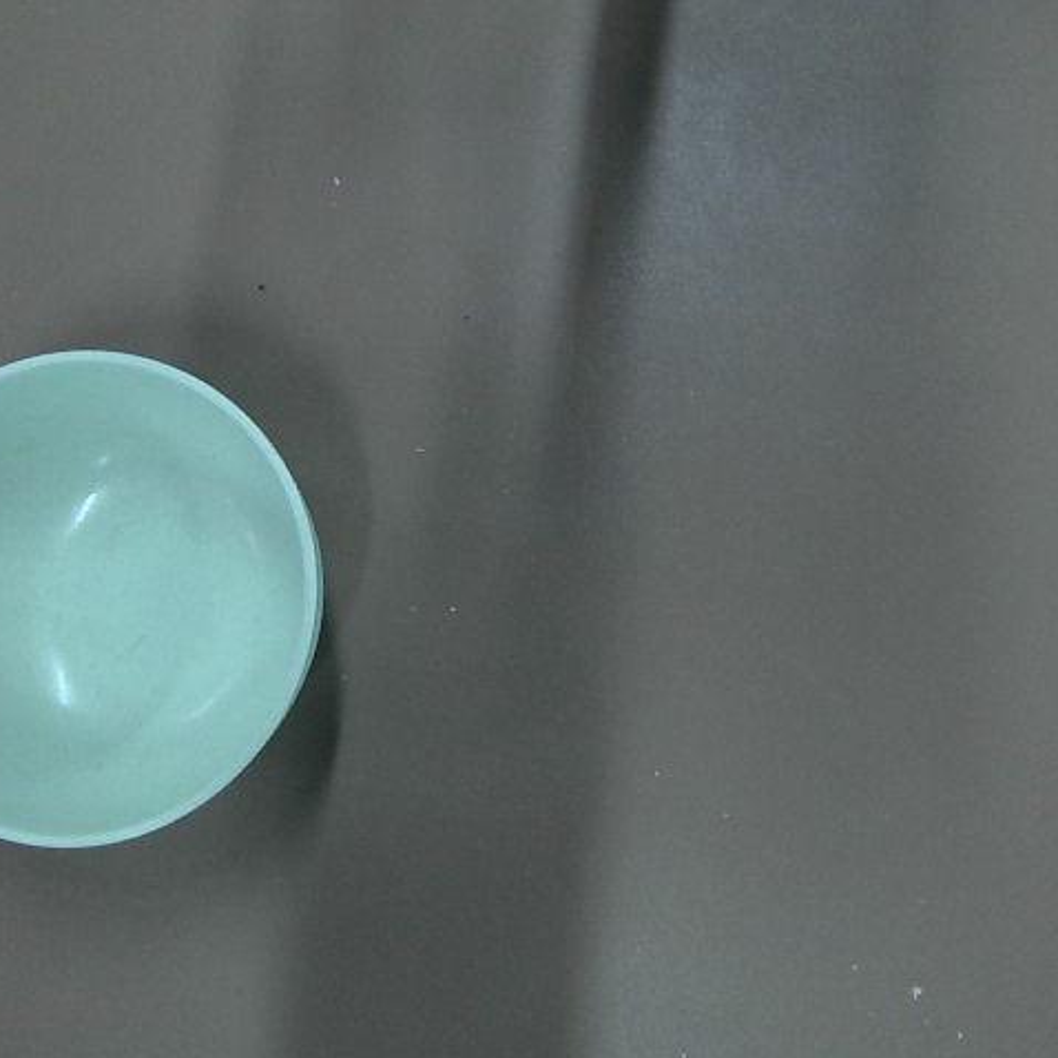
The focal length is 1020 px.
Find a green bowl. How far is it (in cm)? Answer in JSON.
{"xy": [83, 596], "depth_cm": 34.0}
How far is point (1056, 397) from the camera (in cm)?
32.6
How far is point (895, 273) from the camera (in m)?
0.33
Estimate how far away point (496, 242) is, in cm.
34.1
